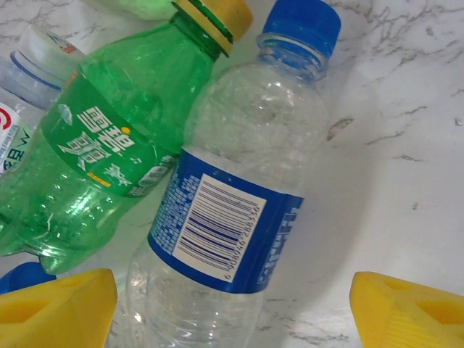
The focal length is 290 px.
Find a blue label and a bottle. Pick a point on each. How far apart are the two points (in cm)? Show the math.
Blue label: at (221, 228), depth ≈ 10.0 cm
Bottle: at (201, 268), depth ≈ 10.2 cm
Gap in the image plane ≈ 1.6 cm
Depth gap = 10.2 − 10.0 = 0.2 cm
Distance = √(gap in the image plane² + depth gap²) = √(1.6² + 0.2²) = 1.6 cm
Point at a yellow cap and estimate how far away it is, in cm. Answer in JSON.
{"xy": [233, 14], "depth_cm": 11.4}
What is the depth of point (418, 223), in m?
0.130
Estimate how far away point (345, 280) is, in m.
0.142
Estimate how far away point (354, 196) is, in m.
0.138
